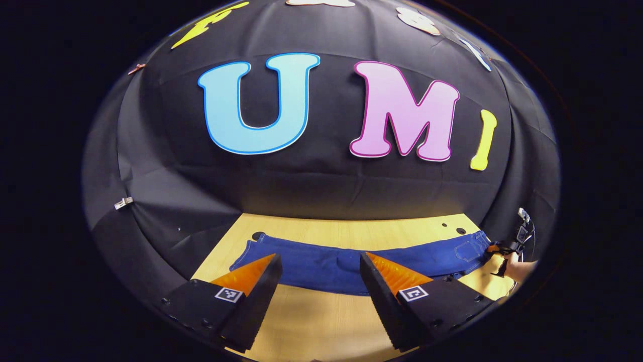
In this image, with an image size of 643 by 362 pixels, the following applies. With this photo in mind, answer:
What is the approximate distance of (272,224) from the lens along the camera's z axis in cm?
62.7

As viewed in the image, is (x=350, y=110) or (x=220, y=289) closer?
(x=220, y=289)

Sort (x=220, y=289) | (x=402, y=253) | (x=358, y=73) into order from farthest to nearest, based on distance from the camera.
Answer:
(x=402, y=253) → (x=358, y=73) → (x=220, y=289)

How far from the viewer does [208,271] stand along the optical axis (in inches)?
14.32

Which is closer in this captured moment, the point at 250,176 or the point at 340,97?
the point at 340,97

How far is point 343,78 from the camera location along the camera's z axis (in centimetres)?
30.7

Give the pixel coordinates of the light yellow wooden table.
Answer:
[321, 322]

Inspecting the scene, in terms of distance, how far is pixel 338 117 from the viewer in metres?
0.364

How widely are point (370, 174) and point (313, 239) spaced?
0.332 metres

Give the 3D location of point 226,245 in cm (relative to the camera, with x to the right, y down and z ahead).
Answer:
(-36.1, 26.6, 49.5)

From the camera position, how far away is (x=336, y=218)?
645 mm

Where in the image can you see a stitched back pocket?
(469, 249)

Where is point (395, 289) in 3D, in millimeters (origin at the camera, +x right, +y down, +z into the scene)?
(51, 82, 79)

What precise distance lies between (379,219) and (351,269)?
0.958 ft

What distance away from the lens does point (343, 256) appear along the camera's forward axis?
18.64 inches

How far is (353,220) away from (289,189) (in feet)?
1.046

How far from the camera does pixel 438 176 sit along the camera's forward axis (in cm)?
46.0

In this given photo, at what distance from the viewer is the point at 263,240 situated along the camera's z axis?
0.527 meters

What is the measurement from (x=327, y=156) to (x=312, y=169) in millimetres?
64
